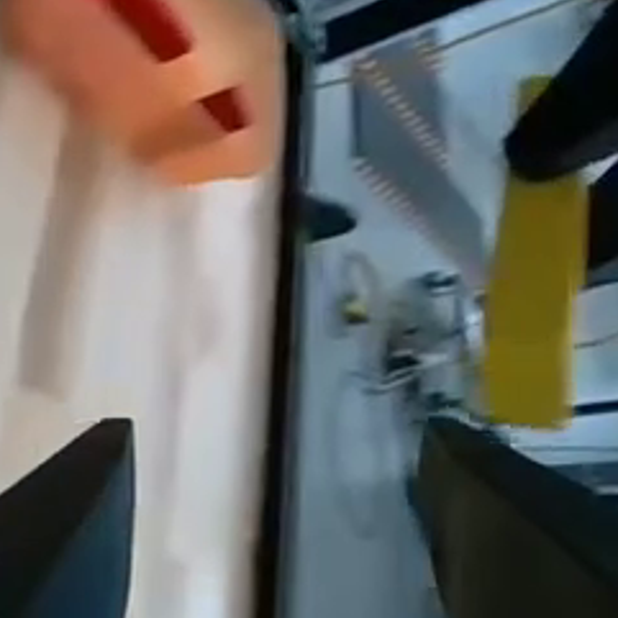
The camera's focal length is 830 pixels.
1. Along whichever side is longest, how long is the yellow block at 537,270? Reply in plain English.
1.9 inches or so.
2. gripper aperture needed for the yellow block at 537,270? Reply in plain English.
Close to 0.6 inches.
3. Out of the yellow block at 537,270 and the red angled block at 139,3, which is closer in? Reply in plain English.
Pretty sure it's the yellow block.
